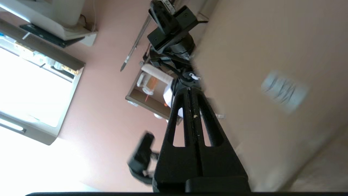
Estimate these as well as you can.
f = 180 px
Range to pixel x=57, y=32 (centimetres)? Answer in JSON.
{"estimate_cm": 98.3}
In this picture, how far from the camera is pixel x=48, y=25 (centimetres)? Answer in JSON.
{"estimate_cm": 95.4}
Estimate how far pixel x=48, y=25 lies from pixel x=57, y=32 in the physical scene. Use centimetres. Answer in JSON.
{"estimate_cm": 5.3}
